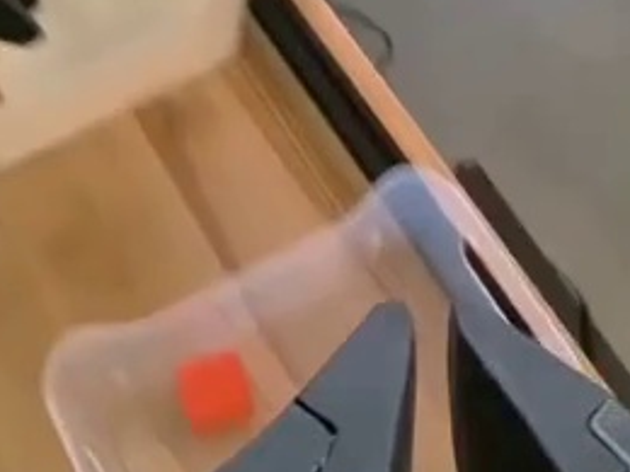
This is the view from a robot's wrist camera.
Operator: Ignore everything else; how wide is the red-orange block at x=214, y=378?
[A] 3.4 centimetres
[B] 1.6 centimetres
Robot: [A] 3.4 centimetres
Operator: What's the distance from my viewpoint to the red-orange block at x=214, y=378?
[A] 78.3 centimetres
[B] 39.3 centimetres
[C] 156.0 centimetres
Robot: [B] 39.3 centimetres
